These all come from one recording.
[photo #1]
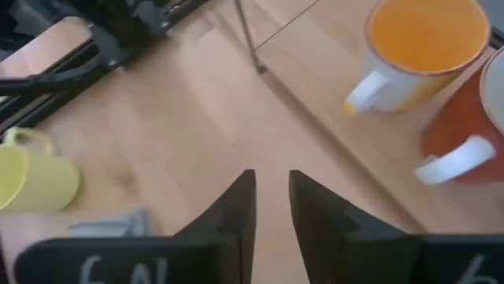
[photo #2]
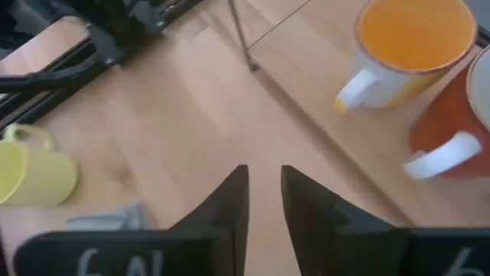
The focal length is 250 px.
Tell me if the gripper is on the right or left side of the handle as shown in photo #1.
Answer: left
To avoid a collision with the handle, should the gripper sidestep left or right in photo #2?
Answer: left
